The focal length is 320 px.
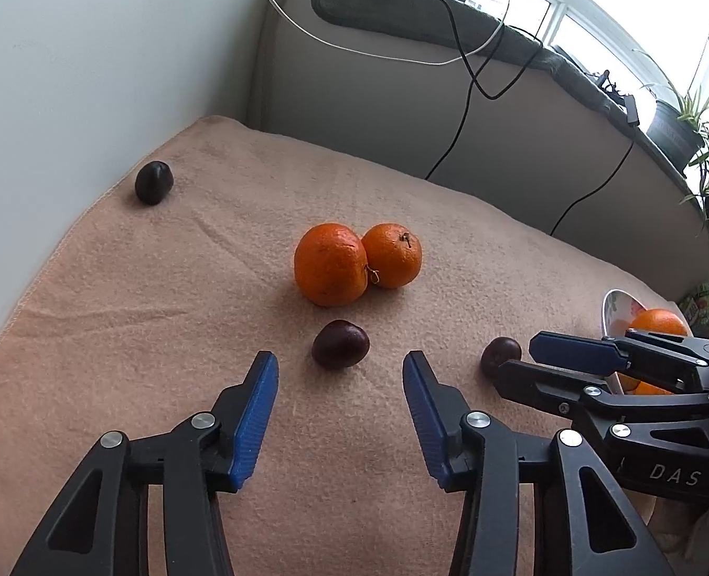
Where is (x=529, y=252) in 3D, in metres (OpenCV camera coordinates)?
(0.163, -0.032, 0.268)

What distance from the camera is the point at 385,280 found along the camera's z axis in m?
0.175

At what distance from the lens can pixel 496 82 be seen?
313 millimetres

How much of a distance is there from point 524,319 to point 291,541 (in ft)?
0.646

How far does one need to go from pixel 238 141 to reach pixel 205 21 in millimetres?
114

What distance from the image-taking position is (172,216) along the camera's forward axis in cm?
16.7

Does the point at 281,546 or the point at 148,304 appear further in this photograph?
the point at 148,304

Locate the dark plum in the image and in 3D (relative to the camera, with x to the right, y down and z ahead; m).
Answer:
[340,350], at (-0.006, 0.026, 0.134)

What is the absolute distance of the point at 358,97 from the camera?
1.153ft

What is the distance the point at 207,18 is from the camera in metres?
0.171

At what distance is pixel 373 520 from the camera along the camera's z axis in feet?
0.336

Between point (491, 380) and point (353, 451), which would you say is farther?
point (491, 380)

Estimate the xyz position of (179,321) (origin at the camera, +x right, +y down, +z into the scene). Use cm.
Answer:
(-7.9, 1.6, 13.1)

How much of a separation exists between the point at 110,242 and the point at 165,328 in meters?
0.067

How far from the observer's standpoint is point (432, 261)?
8.44 inches

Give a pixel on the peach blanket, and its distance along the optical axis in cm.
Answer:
[138,326], 12.1 cm

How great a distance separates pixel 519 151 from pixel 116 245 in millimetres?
457

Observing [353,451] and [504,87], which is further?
[504,87]

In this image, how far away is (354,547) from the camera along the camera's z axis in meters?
0.093
